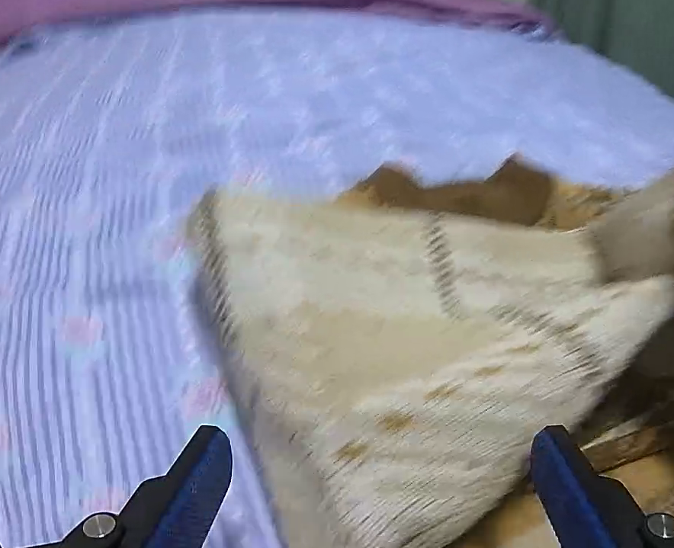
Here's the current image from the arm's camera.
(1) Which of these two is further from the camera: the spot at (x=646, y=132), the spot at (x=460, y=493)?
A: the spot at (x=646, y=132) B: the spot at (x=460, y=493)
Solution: A
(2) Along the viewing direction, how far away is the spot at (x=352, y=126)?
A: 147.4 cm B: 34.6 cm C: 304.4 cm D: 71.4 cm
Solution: B
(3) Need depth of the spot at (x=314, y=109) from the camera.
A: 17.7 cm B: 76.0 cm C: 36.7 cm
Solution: C
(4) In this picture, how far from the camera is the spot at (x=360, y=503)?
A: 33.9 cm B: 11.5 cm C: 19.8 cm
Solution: B
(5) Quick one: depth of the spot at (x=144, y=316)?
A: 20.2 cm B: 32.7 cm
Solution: A
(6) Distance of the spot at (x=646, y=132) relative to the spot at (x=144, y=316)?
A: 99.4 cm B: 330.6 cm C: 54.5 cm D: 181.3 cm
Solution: C
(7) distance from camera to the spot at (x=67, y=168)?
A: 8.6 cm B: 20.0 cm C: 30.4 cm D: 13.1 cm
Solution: C
